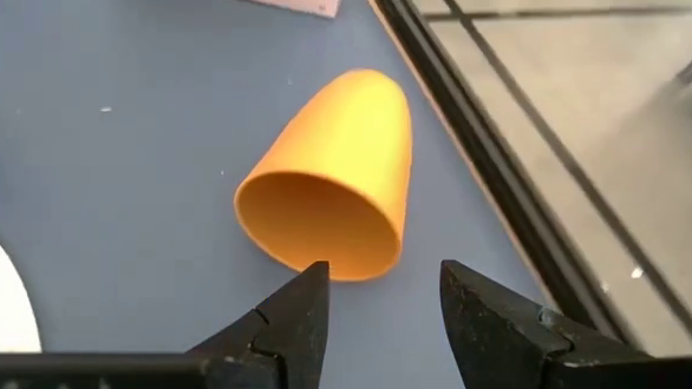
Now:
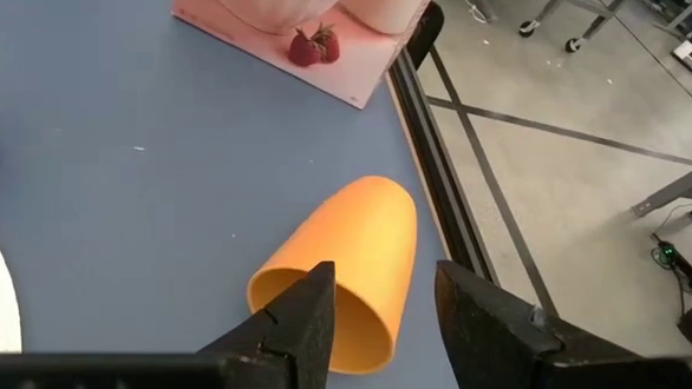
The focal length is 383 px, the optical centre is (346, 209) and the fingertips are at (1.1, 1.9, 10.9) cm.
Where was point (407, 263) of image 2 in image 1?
[406, 154]
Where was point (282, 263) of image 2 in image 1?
[268, 167]
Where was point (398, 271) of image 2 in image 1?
[396, 165]
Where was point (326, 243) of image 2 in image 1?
[314, 142]
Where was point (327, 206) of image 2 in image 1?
[311, 105]
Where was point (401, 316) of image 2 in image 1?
[405, 213]
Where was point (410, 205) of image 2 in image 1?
[398, 92]
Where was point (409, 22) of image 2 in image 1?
out of view
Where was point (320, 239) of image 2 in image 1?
[307, 138]
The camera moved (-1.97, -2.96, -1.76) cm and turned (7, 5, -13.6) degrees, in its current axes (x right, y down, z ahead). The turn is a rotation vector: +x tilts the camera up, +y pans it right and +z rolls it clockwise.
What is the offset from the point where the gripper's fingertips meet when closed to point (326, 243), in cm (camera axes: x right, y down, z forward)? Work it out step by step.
In image 1: (314, 142)
Lens distortion: small
Corrected for the turn = (314, 142) rotated by (-7, -5, 13.6) degrees = (292, 179)
Disparity in y = 179 − 243 = -64 px
Pixels from centre = 179 − 209 = -30 px
Depth = (focal length × move down − pixels from centre × move ahead) / disparity = (383 × (-2.96) − (-30) × (-1.76)) / (-64) = (-1133.68 − 52.8) / (-64) = -1186.48 / (-64) = 18.5 cm
Right of the camera = (x − centre x) × depth / focal length = (326 − 346) × 18.5 / 383 = -1.0 cm
Down from the camera = (y − centre y) × depth / focal length = (243 − 209) × 18.5 / 383 = 1.6 cm
Offset = (right, down, depth) − fingertips = (-1.0, 1.6, 18.5) − (1.1, 1.9, 10.9) = (-2.1, -0.3, 7.6) cm
If I closed now, would that point be between the fingertips? no
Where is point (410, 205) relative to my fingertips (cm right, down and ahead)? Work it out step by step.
In image 1: (398, 92)
Lens distortion: small
Corrected for the turn = (398, 92) rotated by (-7, -5, 13.6) degrees = (383, 153)
Disparity in y = 153 − 205 = -52 px
Pixels from centre = 153 − 209 = -56 px
Depth = (focal length × move down − pixels from centre × move ahead) / disparity = (383 × (-2.96) − (-56) × (-1.76)) / (-52) = (-1133.68 − 98.56) / (-52) = -1232.24 / (-52) = 23.7 cm
Right of the camera = (x − centre x) × depth / focal length = (410 − 346) × 23.7 / 383 = 4.0 cm
Down from the camera = (y − centre y) × depth / focal length = (205 − 209) × 23.7 / 383 = -0.2 cm
Offset = (right, down, depth) − fingertips = (4.0, -0.2, 23.7) − (1.1, 1.9, 10.9) = (2.9, -2.1, 12.8) cm
If I closed now, would that point be between the fingertips? no
